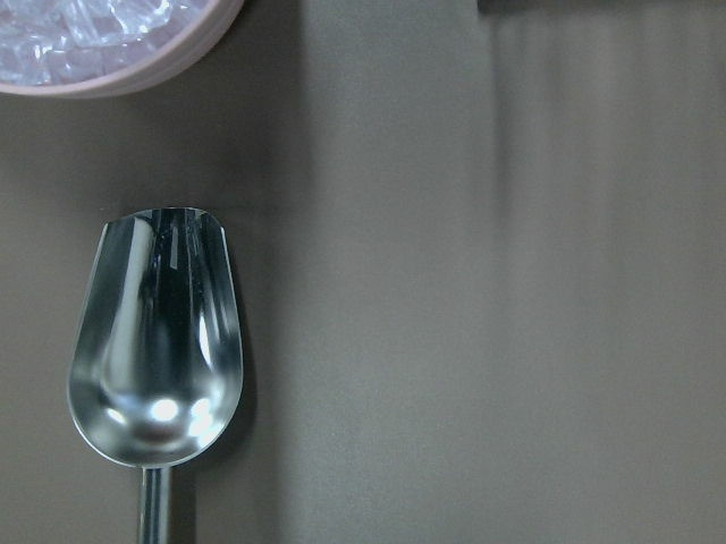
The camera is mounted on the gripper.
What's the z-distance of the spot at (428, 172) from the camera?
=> 326 mm
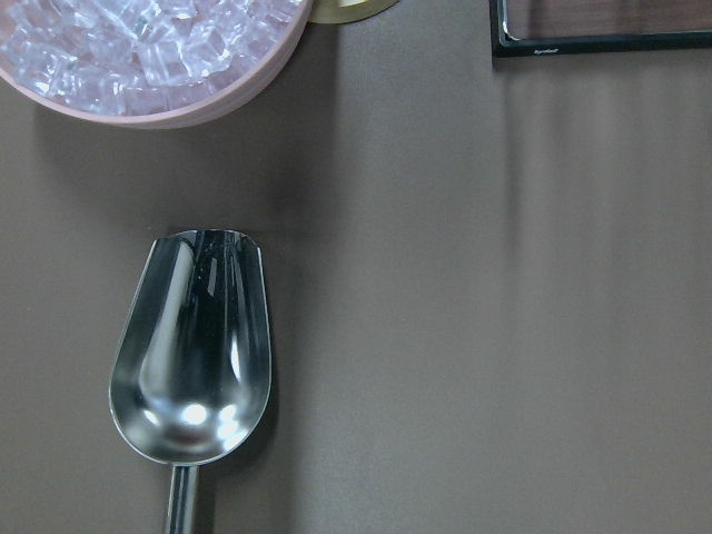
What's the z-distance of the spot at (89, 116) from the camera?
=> 269 mm
